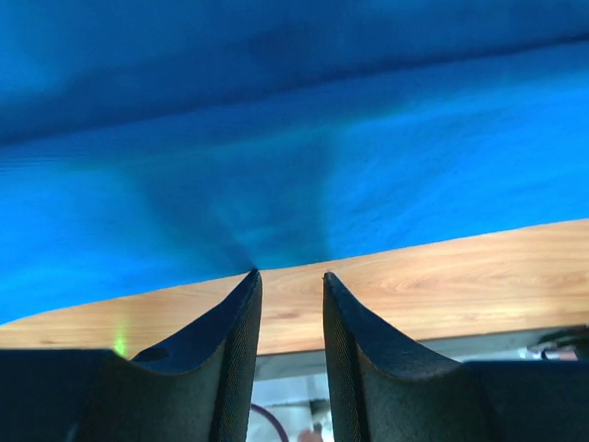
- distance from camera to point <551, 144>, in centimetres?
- ~10.8 centimetres
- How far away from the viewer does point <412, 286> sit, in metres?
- ~0.218 metres
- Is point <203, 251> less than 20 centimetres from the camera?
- yep
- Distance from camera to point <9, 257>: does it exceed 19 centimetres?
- nope
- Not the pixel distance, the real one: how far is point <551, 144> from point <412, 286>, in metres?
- ~0.125 metres
